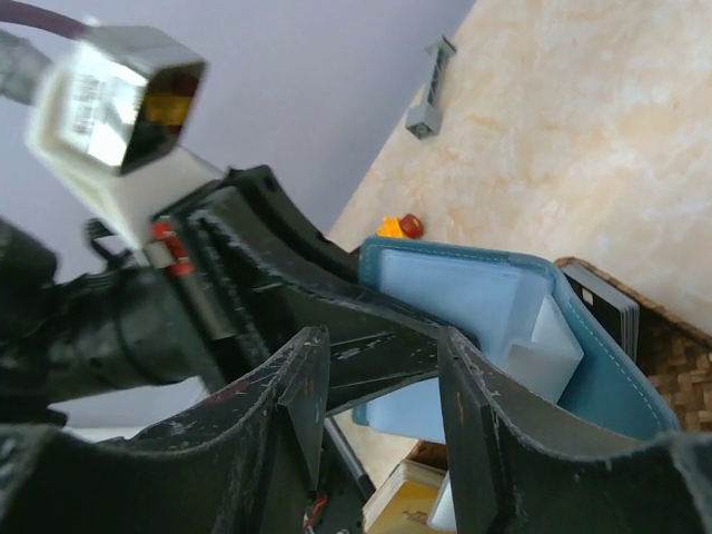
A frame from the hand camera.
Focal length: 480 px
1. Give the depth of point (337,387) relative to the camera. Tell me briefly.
The z-distance from the camera to point (337,387) is 204 mm.
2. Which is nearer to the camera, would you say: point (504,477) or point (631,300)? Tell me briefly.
Comparing how far point (504,477) and point (631,300) are from the camera, the nearer is point (504,477).
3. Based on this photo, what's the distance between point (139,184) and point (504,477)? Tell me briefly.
The distance separating point (139,184) and point (504,477) is roughly 158 mm.
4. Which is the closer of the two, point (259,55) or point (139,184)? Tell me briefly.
Of point (259,55) and point (139,184), the shallower in depth is point (139,184).
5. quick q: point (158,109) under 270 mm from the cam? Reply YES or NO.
YES
